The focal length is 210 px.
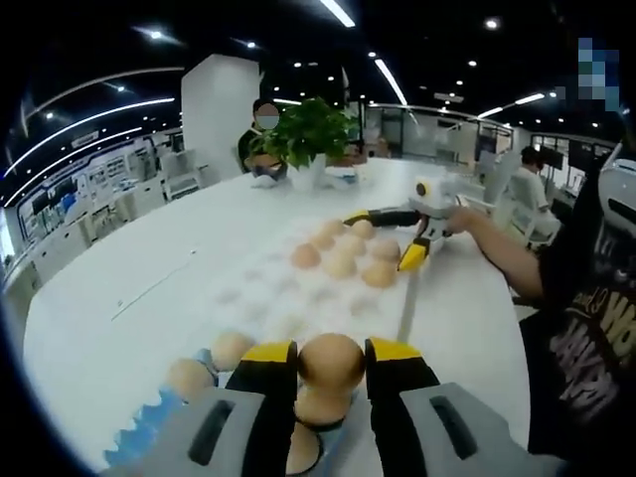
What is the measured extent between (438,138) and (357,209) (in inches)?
223.52

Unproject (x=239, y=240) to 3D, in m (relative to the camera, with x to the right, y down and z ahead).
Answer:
(-0.186, -0.002, 0.427)

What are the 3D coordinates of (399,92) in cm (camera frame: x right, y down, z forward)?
(190.6, -384.9, 419.9)

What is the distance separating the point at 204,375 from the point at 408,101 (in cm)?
626.5

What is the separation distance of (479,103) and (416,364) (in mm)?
6359

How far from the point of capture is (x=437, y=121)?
4435 millimetres

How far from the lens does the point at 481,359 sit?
0.162 m

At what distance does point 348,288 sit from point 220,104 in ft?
11.705

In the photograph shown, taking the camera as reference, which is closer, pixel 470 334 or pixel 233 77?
pixel 470 334

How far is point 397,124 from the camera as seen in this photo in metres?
4.855

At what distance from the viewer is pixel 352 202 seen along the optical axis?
2.032 feet

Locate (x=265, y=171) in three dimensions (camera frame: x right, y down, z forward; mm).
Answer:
(-265, -309, 862)

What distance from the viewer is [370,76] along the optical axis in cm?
367.7

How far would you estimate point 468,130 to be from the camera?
4173mm

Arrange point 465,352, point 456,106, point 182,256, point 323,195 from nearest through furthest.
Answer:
point 465,352
point 182,256
point 323,195
point 456,106

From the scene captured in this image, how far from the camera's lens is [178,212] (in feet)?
2.110

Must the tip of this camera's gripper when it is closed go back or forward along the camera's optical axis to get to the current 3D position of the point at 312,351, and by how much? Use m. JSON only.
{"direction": "back", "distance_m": 0.025}

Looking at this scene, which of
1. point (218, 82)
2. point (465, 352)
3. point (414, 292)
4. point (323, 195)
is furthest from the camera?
point (218, 82)

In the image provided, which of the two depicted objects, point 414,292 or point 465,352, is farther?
point 414,292

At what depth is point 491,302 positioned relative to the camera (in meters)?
0.234

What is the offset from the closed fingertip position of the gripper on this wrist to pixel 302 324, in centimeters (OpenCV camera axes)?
(-2.1, 3.3, 7.5)

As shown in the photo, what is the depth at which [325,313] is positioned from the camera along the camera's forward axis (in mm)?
213

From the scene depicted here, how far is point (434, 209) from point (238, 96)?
12.326ft

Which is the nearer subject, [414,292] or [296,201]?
[414,292]

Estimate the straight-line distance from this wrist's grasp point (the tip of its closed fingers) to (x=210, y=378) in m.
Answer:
0.115

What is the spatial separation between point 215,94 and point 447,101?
17.835 feet

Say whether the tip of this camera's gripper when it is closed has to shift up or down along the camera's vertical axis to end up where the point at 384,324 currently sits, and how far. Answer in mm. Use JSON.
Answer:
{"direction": "down", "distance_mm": 33}
